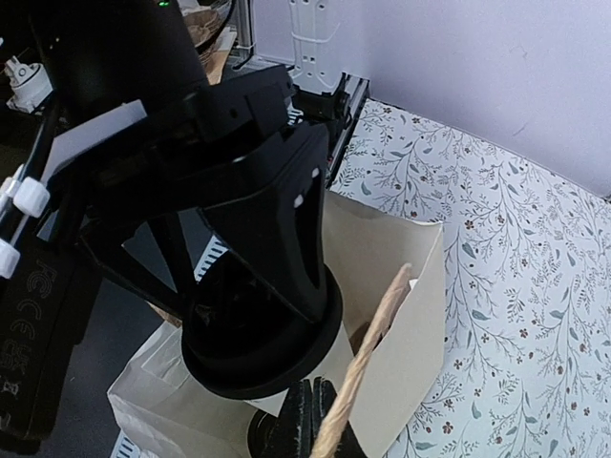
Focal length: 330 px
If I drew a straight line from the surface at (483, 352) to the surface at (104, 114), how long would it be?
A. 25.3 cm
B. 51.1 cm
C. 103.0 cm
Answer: B.
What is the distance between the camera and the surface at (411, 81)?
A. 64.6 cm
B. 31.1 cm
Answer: A.
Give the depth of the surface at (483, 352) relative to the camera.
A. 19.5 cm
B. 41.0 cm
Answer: B.
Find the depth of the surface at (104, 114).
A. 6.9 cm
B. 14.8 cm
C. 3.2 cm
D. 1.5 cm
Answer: A.
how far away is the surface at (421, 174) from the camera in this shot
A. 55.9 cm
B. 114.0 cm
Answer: A.
